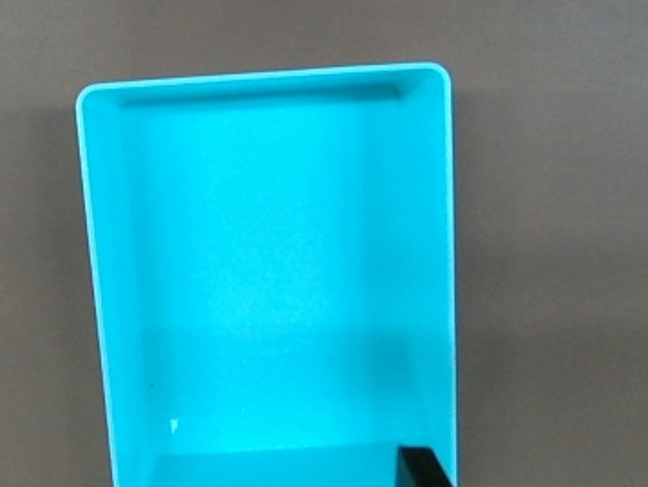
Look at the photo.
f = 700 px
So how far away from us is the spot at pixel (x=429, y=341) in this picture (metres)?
0.541

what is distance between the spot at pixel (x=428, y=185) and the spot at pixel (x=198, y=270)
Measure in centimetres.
19.2

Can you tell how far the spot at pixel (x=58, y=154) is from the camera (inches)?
21.0

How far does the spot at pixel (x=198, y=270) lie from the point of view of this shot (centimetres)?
55.9

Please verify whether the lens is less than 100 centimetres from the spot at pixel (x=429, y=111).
Yes

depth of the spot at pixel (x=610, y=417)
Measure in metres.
0.627

